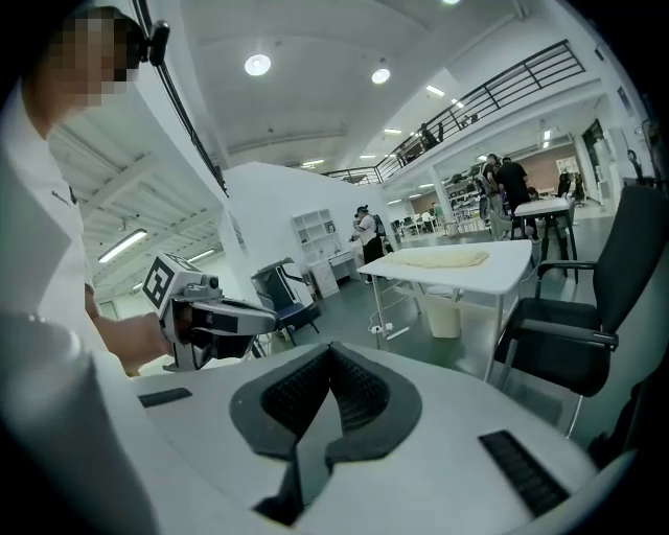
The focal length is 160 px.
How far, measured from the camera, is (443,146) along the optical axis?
349.2 centimetres

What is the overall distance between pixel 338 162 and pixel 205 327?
33.987 feet

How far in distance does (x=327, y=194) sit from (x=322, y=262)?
1916mm

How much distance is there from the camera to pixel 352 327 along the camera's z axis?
195.0 cm

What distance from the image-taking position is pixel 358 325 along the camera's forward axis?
1961mm

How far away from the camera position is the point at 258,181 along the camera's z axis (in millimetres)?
3395

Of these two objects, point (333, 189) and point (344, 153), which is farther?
point (344, 153)

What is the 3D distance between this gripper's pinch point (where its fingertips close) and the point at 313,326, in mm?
2228

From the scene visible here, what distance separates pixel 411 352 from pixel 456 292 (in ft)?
2.17

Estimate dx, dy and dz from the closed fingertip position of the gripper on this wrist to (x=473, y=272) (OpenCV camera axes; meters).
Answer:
(0.650, -0.015, 0.468)

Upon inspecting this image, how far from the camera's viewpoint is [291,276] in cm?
243.7

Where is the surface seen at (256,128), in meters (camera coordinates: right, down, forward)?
(-2.781, -5.101, 4.516)

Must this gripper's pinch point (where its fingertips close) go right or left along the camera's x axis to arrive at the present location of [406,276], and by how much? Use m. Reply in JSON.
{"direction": "right", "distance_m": 0.444}

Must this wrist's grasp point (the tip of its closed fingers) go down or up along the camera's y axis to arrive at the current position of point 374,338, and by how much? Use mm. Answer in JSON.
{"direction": "down", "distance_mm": 742}

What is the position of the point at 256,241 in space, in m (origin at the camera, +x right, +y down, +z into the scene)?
(-1.682, -0.500, 3.378)

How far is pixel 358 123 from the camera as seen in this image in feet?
18.45

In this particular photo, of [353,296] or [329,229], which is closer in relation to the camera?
[353,296]

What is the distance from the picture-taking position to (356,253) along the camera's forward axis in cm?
418.7

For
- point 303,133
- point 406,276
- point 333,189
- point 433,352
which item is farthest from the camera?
point 303,133

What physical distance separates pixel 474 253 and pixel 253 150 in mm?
8145

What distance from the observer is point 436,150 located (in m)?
3.76

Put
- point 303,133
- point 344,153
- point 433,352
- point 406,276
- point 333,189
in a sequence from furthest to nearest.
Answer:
1. point 344,153
2. point 303,133
3. point 333,189
4. point 433,352
5. point 406,276

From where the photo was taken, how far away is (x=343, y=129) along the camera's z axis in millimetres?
5977

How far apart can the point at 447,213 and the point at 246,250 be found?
5.98m

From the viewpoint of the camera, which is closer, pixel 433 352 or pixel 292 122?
pixel 433 352

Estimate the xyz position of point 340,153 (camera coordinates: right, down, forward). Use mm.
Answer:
(540, -6416, 8057)

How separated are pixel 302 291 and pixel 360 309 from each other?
966 millimetres
